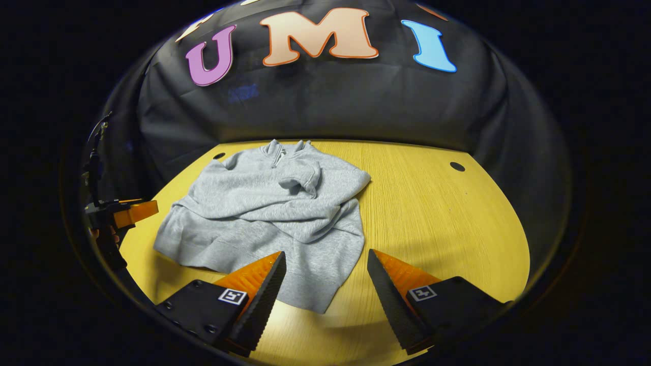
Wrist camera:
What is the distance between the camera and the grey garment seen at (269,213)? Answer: Maybe 25.7 cm.
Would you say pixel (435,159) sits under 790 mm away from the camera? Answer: yep
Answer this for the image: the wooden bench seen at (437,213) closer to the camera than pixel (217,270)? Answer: nope
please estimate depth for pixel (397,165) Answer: Roughly 43.2 cm.
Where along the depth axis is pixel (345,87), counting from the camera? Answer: Pixel (345,87) sits about 43.9 cm away.
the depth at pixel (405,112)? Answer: Approximately 46.1 cm.
